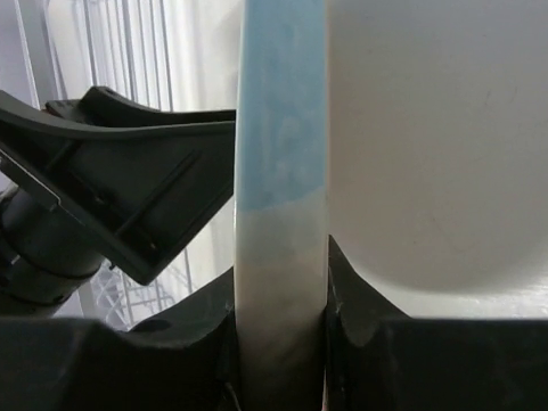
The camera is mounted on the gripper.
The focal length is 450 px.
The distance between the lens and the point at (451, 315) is 0.20 m.
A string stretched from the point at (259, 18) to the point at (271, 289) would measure 0.05 m.
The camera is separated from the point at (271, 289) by 0.08 m.
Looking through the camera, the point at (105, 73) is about 0.57 m away.
